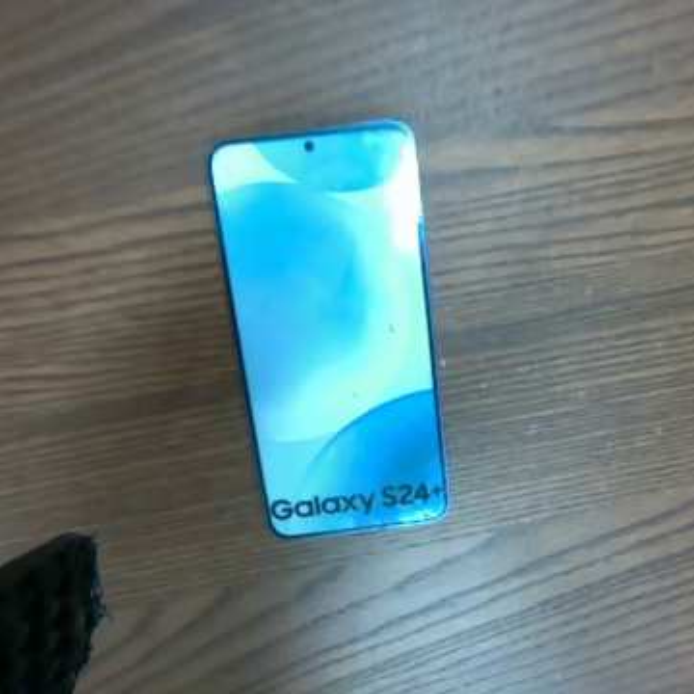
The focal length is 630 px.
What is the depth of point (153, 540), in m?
0.264
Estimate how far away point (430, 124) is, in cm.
23.5
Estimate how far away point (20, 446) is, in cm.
25.2
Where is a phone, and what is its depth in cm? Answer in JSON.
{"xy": [315, 191], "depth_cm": 22.9}
